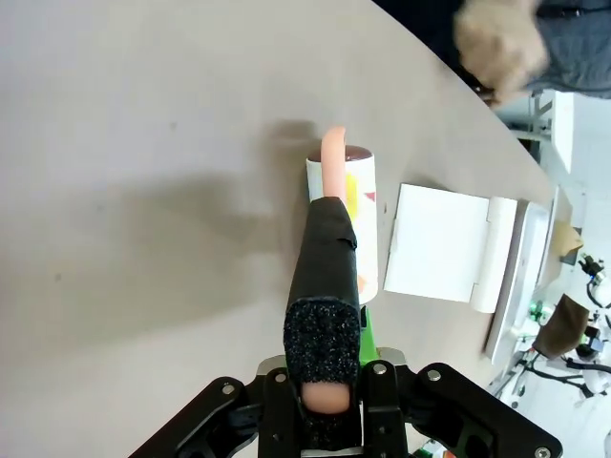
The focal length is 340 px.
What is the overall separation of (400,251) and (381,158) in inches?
3.52

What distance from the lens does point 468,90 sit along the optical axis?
367 millimetres

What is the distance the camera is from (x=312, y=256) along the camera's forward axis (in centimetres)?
10.9

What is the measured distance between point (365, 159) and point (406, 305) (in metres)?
0.21

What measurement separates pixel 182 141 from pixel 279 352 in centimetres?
16.4

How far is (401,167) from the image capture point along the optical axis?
302mm

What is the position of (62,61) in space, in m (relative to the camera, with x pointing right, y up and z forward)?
(-0.116, 0.086, 0.113)

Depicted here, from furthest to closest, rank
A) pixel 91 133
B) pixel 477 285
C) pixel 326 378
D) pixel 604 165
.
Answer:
pixel 604 165
pixel 477 285
pixel 91 133
pixel 326 378

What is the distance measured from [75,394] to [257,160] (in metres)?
0.18

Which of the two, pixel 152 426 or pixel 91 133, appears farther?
pixel 152 426

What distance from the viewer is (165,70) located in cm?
15.0

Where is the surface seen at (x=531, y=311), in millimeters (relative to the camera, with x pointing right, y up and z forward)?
(1592, -468, 2138)

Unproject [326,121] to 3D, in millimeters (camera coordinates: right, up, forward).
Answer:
(10, 88, 231)

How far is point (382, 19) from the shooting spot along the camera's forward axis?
24.2 cm

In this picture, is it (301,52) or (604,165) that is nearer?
(301,52)

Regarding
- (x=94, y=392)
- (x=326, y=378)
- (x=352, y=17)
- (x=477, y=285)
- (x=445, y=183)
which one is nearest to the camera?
(x=326, y=378)

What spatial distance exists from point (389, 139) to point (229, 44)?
0.531 feet

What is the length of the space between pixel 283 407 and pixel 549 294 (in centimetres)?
365.2

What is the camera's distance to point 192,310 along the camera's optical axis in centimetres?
19.4

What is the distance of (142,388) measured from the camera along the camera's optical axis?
0.18 metres

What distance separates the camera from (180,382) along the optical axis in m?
0.20

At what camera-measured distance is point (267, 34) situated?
7.16 inches

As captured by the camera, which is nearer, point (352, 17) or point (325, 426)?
point (325, 426)
